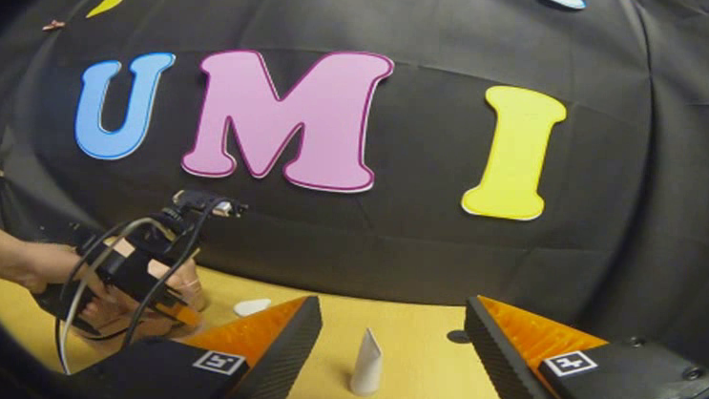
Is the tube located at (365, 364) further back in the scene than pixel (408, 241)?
no
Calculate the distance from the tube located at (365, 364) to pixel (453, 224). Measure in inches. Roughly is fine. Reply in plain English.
As the crow flies, the tube located at (365, 364) to pixel (453, 224) is 12 in.
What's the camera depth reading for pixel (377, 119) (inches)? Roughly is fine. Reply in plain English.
Seen from the camera, pixel (377, 119) lies at a depth of 19 in.
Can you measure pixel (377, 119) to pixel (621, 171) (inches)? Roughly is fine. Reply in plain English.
distance from pixel (377, 119) to pixel (621, 171) is roughly 21 in
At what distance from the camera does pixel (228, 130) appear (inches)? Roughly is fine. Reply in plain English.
In this image, the depth of pixel (228, 130) is roughly 20 in.
